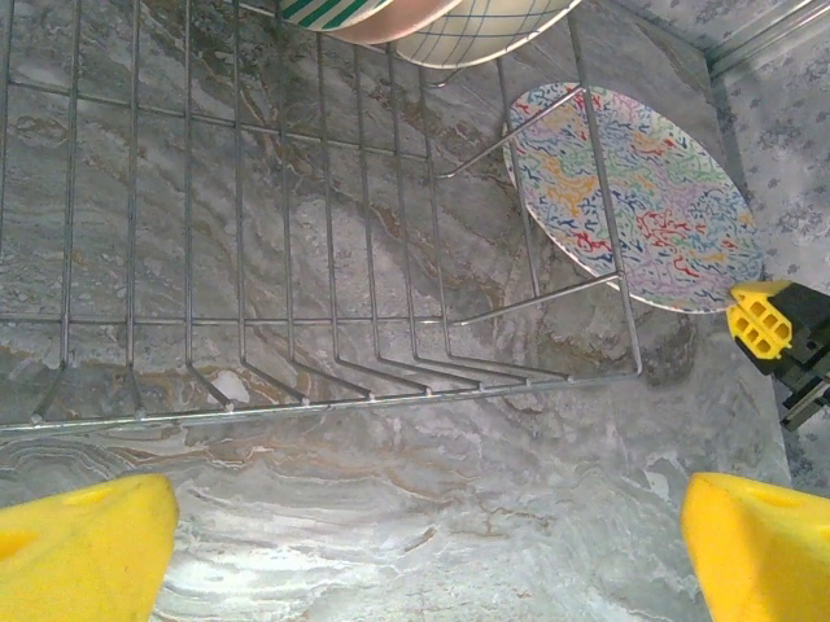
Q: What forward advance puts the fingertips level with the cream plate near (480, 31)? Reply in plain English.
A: Counting only the direction the gripper points, the cream plate near (480, 31) is ahead of the jaw tips by 282 millimetres.
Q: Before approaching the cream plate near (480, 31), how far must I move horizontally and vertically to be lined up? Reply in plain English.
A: To face the cream plate near (480, 31) head-on, the hand should translate 31 millimetres right and 93 millimetres up.
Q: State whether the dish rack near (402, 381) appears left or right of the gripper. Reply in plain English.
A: To center on the dish rack, the arm must translate left.
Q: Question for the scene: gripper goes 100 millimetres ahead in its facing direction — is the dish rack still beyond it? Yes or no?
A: Yes.
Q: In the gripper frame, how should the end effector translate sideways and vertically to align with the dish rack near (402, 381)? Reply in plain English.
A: To line the gripper up with the dish rack near (402, 381) in its own frame, it should move 15 millimetres left and 99 millimetres down.
